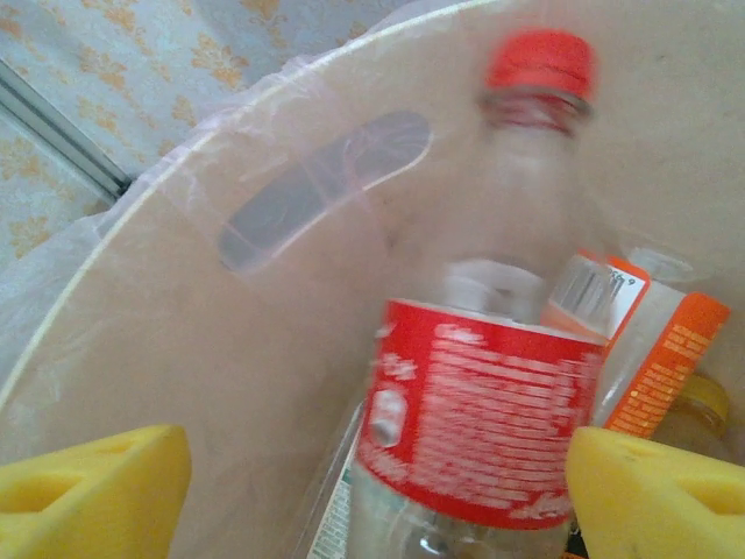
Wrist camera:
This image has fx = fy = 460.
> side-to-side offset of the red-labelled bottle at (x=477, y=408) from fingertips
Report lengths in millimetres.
right: 25 millimetres
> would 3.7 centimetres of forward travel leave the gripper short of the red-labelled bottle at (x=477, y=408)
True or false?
false
